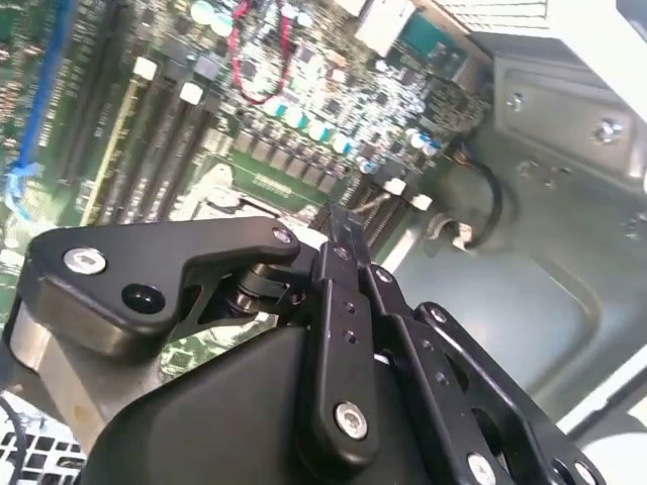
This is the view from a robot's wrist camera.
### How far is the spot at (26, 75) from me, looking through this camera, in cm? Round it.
Around 16 centimeters.

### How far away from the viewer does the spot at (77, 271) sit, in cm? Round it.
6 centimeters.

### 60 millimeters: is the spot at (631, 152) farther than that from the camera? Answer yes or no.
Yes.

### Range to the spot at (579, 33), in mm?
Depth: 79 millimeters.

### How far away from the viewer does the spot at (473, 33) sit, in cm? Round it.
Close to 17 centimeters.

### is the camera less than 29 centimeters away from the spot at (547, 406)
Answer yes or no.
Yes.

